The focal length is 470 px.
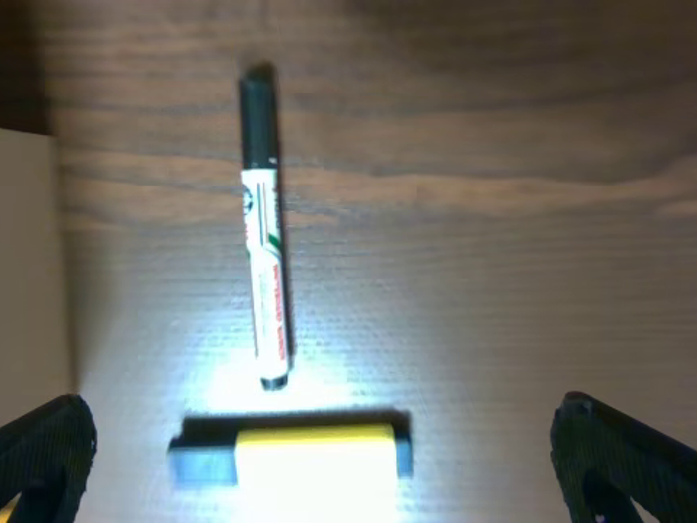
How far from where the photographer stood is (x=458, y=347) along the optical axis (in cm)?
22.4

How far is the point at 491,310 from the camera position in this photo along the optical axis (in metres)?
0.221

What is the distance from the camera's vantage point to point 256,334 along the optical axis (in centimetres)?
21.2

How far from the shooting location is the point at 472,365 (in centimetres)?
22.6

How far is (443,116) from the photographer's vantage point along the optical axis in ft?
0.676

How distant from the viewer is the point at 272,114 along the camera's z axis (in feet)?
0.664

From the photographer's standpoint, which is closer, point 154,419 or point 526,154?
point 526,154

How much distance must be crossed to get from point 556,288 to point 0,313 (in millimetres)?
237

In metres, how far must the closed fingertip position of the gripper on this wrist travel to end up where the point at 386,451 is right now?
0.138

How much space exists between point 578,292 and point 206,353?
0.176 meters

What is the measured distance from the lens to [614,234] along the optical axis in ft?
0.704

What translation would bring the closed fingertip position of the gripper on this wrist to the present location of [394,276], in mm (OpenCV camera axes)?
(27, -27, 124)

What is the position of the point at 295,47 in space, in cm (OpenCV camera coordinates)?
(-2.3, -9.3, 20.1)

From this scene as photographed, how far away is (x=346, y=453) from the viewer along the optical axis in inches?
8.66

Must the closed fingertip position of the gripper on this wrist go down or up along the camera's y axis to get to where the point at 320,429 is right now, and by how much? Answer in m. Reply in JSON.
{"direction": "down", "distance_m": 0.048}

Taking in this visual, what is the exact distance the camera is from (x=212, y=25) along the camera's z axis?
0.656ft

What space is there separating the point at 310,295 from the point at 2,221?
0.430 feet

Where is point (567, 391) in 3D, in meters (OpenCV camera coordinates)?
(0.102, 0.061, 0.228)

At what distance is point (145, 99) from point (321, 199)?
0.299 ft

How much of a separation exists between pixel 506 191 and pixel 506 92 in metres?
0.042

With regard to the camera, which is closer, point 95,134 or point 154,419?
point 95,134

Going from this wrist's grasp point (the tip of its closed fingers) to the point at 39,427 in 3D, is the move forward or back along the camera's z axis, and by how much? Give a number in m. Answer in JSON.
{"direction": "back", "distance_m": 0.021}

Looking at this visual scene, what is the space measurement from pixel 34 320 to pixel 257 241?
106 millimetres

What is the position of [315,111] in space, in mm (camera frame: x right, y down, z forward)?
(-15, -66, 206)

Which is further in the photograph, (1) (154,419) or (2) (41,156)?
(1) (154,419)
